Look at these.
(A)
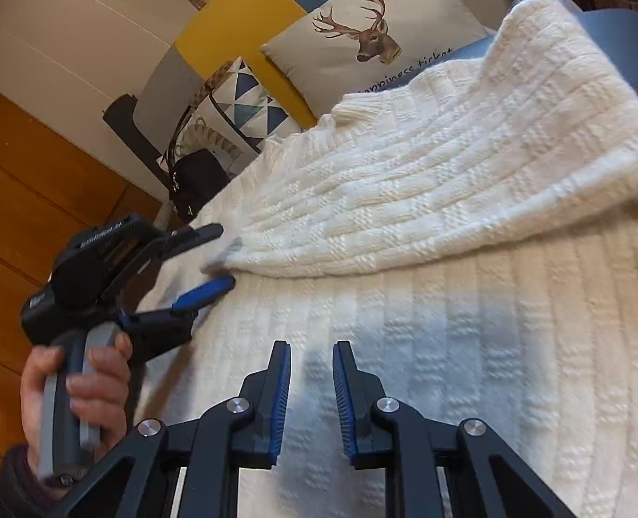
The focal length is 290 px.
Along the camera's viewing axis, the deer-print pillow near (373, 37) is 498 mm out.
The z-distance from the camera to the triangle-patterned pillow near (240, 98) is 659 mm.
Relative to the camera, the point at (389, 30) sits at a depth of 480 mm.
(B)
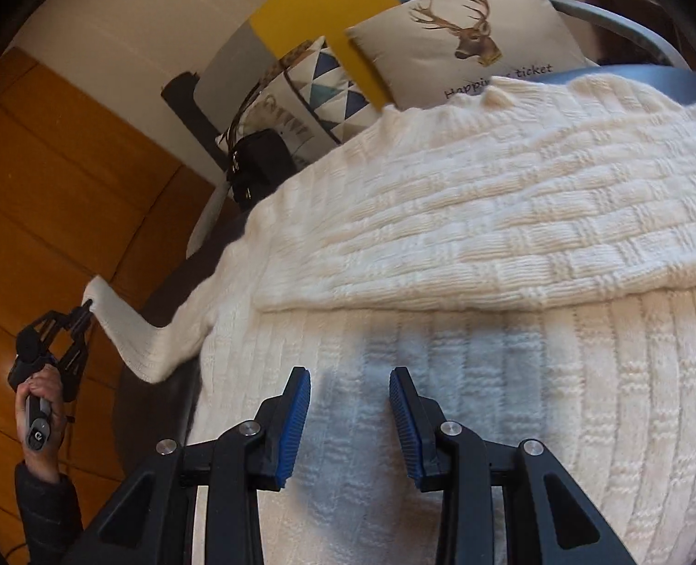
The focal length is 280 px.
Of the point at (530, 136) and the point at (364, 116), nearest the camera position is the point at (530, 136).
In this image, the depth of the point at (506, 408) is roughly 89 mm.
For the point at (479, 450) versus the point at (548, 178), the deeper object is the point at (548, 178).
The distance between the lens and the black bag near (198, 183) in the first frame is 726 mm.
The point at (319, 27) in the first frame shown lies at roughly 519 mm from the camera.
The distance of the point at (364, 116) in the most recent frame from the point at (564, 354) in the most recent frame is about 687 mm.
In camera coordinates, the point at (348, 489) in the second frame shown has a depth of 107 mm.
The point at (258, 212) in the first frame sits 280 mm from the camera.
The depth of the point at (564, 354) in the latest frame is 84 mm.
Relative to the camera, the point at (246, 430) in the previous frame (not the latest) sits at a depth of 71 mm.
